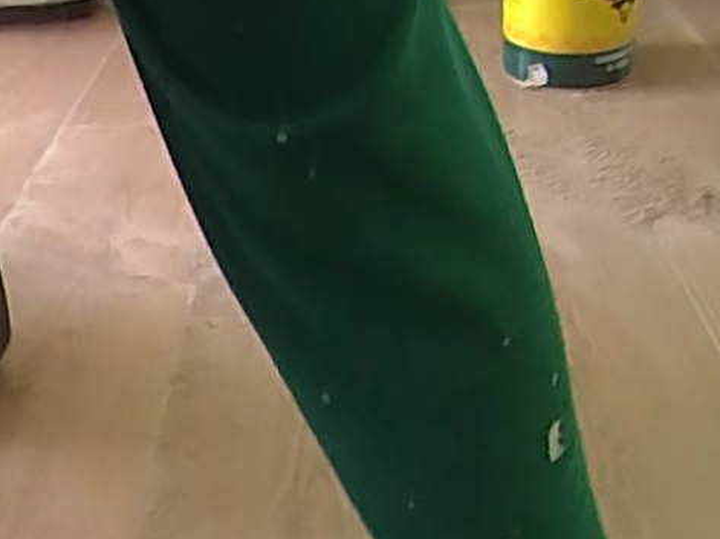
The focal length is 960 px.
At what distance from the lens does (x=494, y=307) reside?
30.5 centimetres

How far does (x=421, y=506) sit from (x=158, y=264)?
0.550 meters

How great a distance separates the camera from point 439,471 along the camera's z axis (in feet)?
1.061

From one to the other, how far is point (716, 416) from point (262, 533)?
308 millimetres

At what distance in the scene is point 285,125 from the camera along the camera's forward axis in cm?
26.7

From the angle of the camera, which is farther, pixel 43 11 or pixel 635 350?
pixel 43 11

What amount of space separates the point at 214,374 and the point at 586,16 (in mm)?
650

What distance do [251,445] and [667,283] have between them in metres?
0.369

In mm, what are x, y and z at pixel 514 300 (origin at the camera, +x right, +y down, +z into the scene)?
(51, 10, 313)

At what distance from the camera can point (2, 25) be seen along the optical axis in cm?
133.5

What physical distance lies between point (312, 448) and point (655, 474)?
219mm

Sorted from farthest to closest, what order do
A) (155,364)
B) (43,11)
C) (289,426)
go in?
(43,11) → (155,364) → (289,426)

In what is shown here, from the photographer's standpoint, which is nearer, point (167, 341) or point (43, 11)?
point (167, 341)

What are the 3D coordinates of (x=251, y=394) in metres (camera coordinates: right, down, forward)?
(-0.076, 0.087, 0.673)

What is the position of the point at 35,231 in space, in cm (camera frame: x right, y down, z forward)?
(-30.4, -3.6, 90.1)

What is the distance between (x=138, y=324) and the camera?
2.532ft

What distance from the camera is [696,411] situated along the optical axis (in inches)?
25.82

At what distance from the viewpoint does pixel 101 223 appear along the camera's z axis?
2.975 feet

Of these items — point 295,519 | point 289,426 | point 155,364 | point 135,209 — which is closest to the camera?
point 295,519

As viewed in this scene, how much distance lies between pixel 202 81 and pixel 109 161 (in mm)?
790

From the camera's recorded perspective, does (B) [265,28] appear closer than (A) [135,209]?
Yes

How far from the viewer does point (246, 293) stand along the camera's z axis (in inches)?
12.66

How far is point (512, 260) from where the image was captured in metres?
0.316
